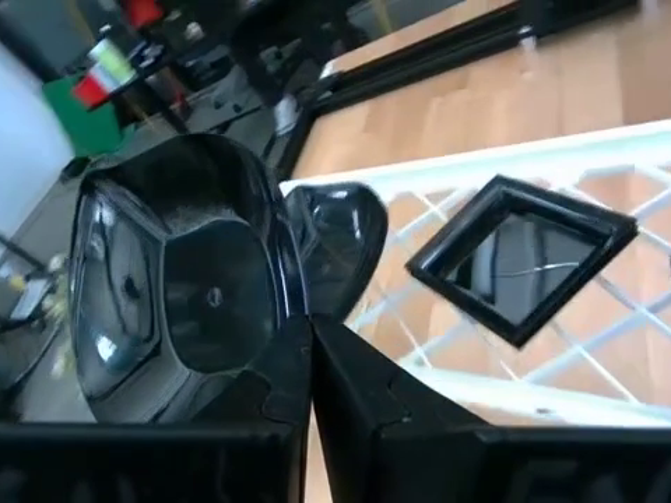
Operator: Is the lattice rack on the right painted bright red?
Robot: No, the lattice rack is white.
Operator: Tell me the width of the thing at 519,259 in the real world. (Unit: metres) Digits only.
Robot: 0.064
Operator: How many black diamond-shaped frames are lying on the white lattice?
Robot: Just one.
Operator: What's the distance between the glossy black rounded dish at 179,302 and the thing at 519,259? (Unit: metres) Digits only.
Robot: 0.141
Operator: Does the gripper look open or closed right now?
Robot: The gripper looks closed, with its dark fingers meeting near the middle.
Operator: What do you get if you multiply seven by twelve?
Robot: Seven multiplied by twelve is eighty-four.
